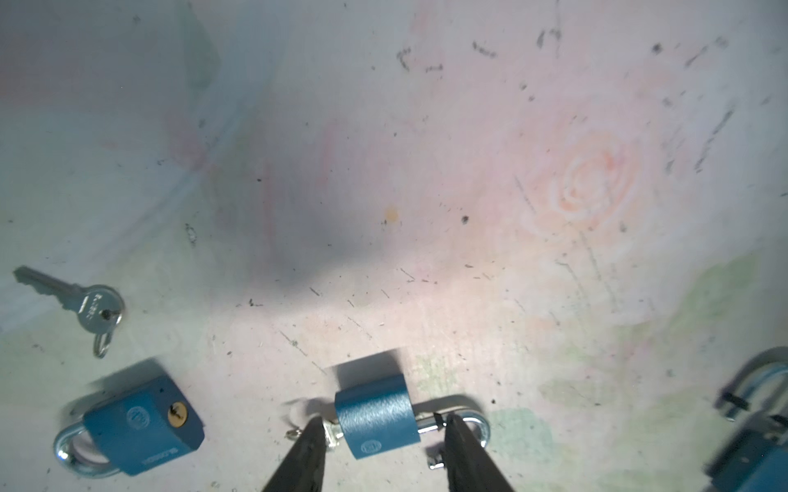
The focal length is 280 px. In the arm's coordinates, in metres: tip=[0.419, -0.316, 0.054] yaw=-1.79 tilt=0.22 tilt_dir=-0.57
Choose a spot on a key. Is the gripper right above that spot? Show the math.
Key: at (97, 304)
Where the gripper would land: (373, 354)
Offset right in the picture ~ -0.122 m
Offset up in the picture ~ 0.029 m
Picture right, in the arm's axes = (cos(yaw), sin(yaw)) = (cos(-1.79), sin(-1.79)) = (-0.217, -0.976)
Picture up, in the arm's axes = (-sin(yaw), cos(yaw)) = (0.976, -0.217)
Move = offset right * picture right + offset up * picture up = -0.122 * (-0.217, -0.976) + 0.029 * (0.976, -0.217) = (0.055, 0.113) m
New position = tip + move = (0.419, -0.316) + (0.055, 0.113) = (0.474, -0.203) m
Length of the move = sqrt(0.055**2 + 0.113**2) = 0.126 m
Lined up (within 0.02 m)? 0.126 >= 0.02, so no
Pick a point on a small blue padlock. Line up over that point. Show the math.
Small blue padlock: at (143, 427)
Where the gripper would land: (373, 354)
Offset right in the picture ~ -0.104 m
Offset up in the picture ~ -0.021 m
Picture right, in the arm's axes = (cos(yaw), sin(yaw)) = (cos(-1.79), sin(-1.79)) = (-0.217, -0.976)
Picture up, in the arm's axes = (-sin(yaw), cos(yaw)) = (0.976, -0.217)
Move = offset right * picture right + offset up * picture up = -0.104 * (-0.217, -0.976) + (-0.021) * (0.976, -0.217) = (0.002, 0.106) m
New position = tip + move = (0.419, -0.316) + (0.002, 0.106) = (0.421, -0.210) m
Length of the move = sqrt(0.002**2 + 0.106**2) = 0.106 m
Lined up to begin with (within 0.02 m)? 0.106 >= 0.02, so no
